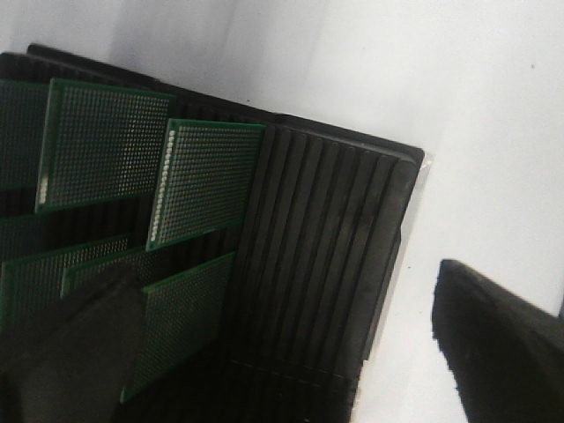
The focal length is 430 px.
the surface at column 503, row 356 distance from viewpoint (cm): 7.7
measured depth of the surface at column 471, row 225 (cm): 27.2
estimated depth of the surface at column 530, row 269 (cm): 27.1
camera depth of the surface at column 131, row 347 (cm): 9.6
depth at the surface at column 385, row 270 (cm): 25.0
